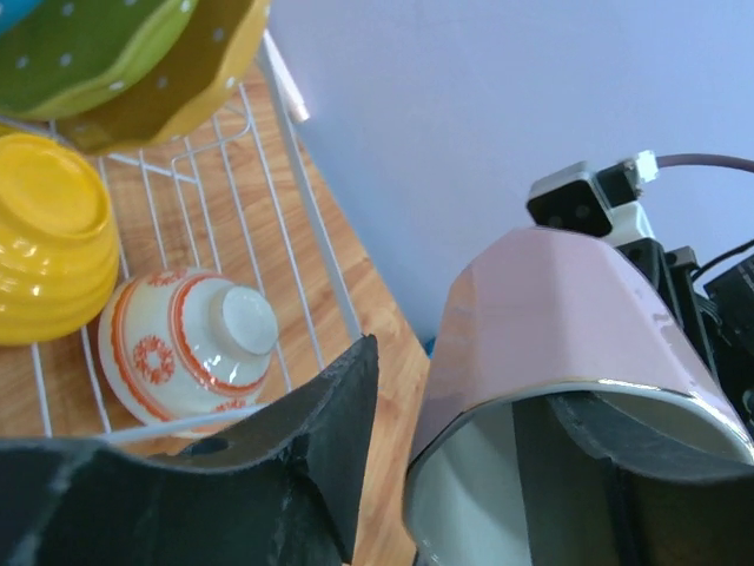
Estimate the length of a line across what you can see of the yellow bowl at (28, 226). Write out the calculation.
Real size ≈ 10.0 cm
Opposite edges: (29, 135), (29, 342)
Size in pixels = 342 - 135 = 207 px
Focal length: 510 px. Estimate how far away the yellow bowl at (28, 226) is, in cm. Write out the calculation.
Depth = focal length · real size / size in pixels = 510 · 10.0 / 207 = 24.6 cm
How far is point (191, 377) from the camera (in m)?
0.287
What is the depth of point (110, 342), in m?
0.283
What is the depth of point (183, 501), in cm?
4.3
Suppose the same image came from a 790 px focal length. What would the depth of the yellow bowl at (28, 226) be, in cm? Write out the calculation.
Depth = focal length · real size / size in pixels = 790 · 10.0 / 207 = 38.2 cm
